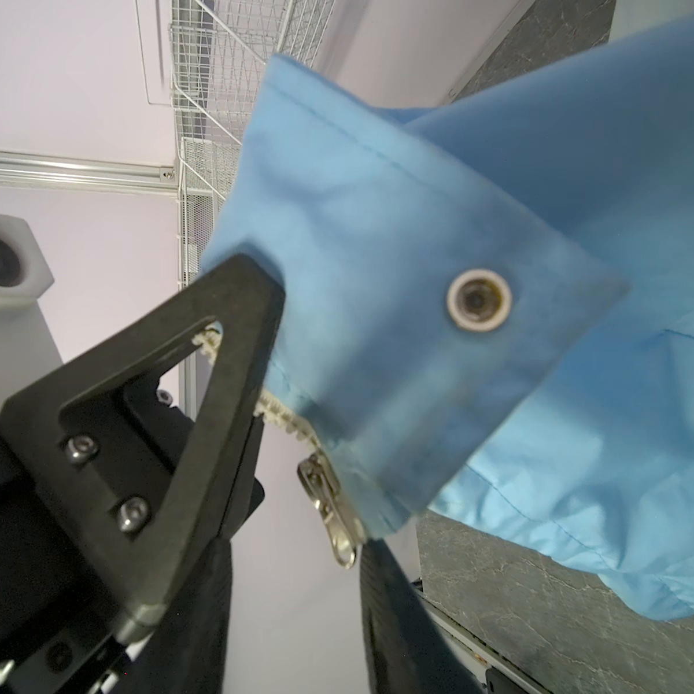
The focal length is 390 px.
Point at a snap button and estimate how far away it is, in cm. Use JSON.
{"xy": [480, 297], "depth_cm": 7.6}
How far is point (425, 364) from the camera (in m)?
0.081
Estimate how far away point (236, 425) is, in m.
0.094
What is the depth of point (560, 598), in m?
0.412
